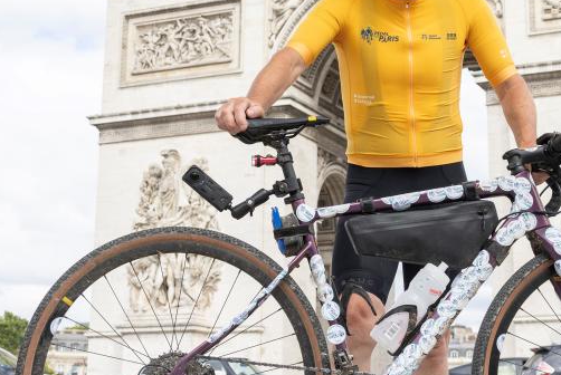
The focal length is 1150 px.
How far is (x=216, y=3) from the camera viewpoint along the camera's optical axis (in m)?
22.7

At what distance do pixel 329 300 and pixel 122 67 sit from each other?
20.8 m

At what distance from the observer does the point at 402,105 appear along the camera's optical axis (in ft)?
11.4

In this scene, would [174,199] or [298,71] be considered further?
[174,199]

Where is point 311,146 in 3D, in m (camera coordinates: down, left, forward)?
(-0.77, -0.58, 21.72)

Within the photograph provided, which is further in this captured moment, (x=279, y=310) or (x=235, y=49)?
(x=235, y=49)

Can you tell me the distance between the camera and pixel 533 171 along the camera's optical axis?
316cm

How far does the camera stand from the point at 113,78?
925 inches

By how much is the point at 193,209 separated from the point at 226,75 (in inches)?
109

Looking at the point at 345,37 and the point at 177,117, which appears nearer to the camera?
the point at 345,37

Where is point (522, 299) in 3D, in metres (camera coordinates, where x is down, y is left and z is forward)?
(0.29, -0.64, 3.01)

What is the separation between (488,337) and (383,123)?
0.80m

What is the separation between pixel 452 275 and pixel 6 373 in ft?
55.2

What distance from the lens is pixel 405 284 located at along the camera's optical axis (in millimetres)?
3315

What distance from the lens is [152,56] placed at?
2319cm

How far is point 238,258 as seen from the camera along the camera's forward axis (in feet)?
10.0

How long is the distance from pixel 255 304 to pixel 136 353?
39 centimetres

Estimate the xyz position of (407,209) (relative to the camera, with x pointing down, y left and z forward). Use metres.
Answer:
(0.06, -0.34, 3.07)

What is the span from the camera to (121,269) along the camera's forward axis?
3269 millimetres

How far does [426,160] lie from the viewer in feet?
11.4

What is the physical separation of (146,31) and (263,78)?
67.1 ft
